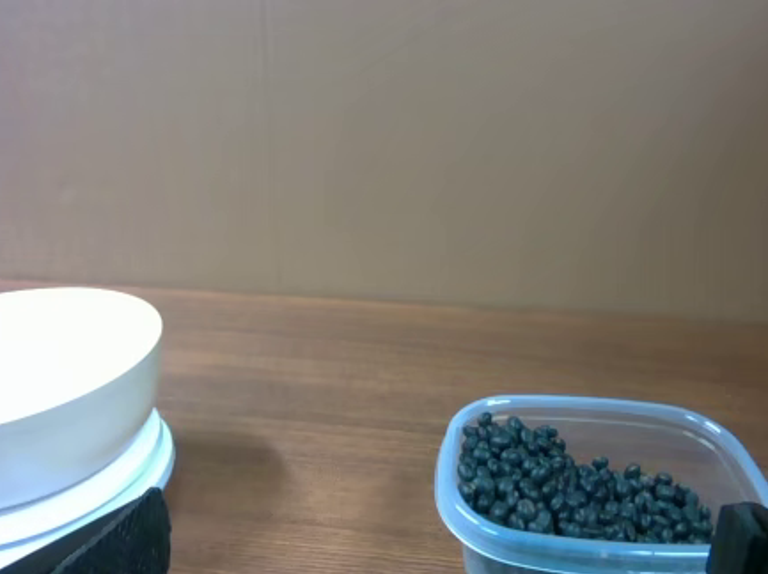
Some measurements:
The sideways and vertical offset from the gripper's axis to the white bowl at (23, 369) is 28 centimetres to the left and 11 centimetres down.
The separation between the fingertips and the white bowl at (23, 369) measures 40 centimetres.
